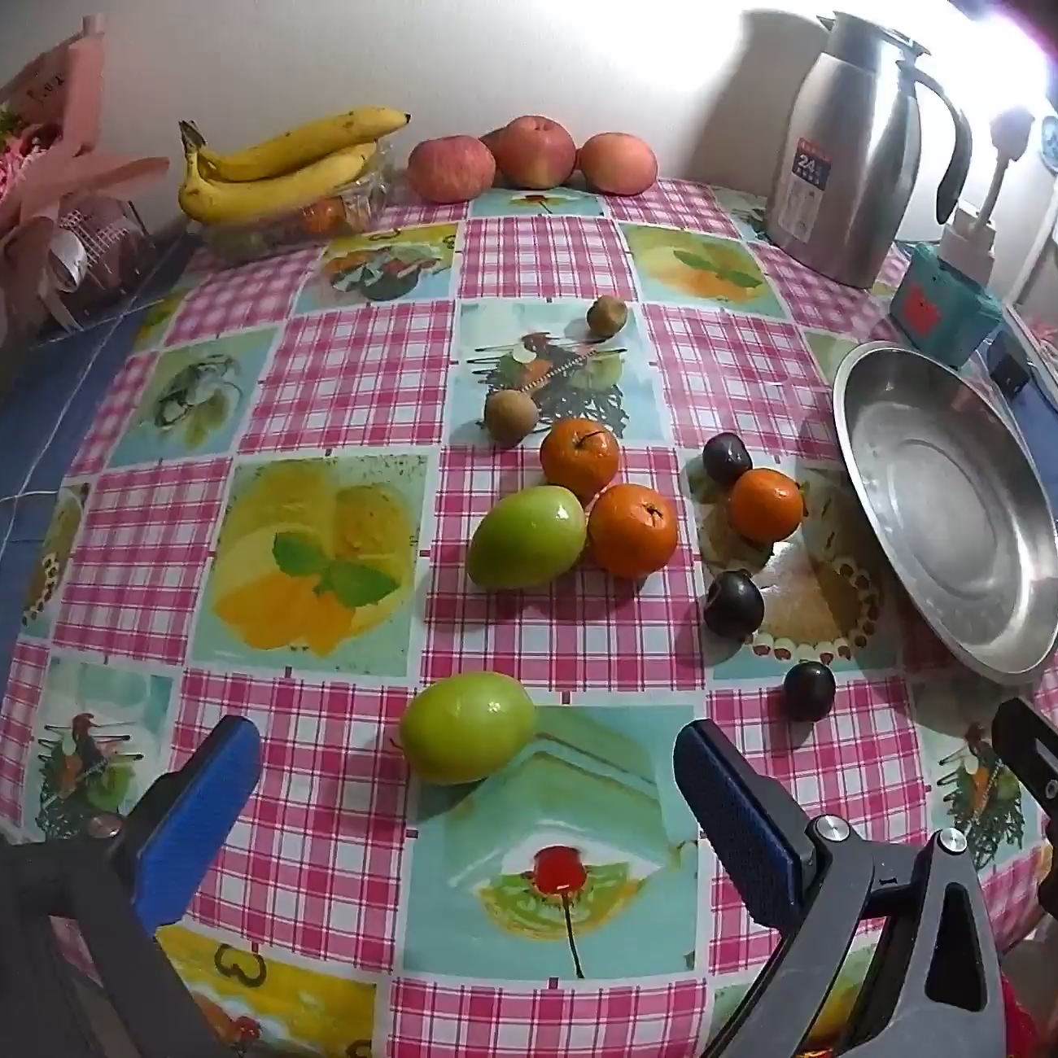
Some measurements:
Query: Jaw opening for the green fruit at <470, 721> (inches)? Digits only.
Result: 1.9
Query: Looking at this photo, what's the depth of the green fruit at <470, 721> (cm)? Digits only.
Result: 16.6
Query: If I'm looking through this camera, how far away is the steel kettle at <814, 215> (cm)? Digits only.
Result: 25.7
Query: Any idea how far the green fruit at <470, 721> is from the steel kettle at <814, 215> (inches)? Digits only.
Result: 18.3
